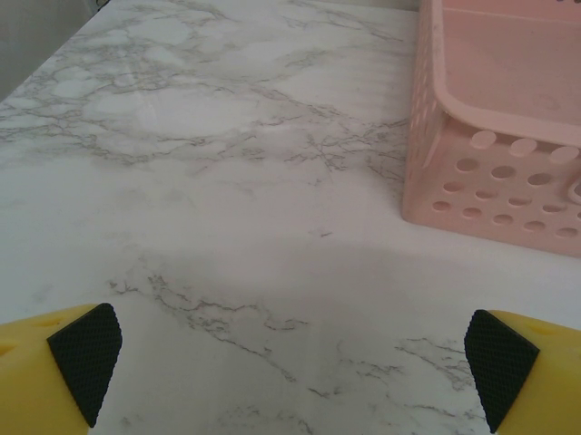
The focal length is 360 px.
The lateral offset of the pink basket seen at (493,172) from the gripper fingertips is 0.082m right.
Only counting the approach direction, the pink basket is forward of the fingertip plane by 0.069m.
